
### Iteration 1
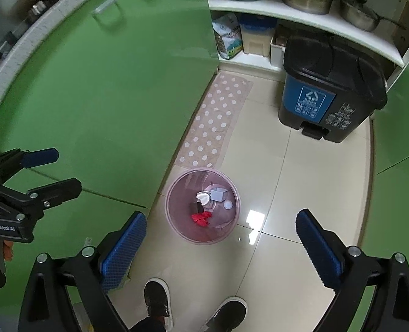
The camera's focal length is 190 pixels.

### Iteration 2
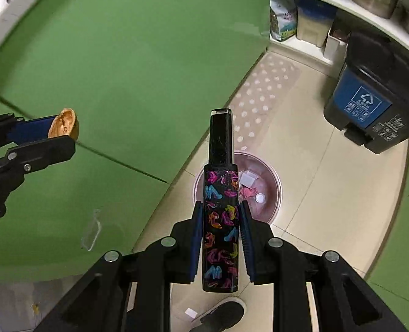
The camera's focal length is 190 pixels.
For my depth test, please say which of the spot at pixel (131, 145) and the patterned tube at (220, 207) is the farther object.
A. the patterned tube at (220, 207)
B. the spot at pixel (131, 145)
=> B
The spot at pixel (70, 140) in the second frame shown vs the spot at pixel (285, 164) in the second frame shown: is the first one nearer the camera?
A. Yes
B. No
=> A
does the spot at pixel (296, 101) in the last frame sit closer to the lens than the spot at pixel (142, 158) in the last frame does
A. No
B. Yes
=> A
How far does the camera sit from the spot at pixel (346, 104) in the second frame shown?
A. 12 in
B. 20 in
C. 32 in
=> B
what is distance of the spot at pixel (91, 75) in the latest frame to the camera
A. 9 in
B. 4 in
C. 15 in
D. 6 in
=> A
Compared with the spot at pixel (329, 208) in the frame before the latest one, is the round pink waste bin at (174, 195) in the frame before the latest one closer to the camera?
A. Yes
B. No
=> A
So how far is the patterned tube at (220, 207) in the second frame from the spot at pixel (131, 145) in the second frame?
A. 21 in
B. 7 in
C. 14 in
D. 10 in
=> C
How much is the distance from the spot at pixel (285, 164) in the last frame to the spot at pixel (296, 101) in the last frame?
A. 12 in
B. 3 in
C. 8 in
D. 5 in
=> A
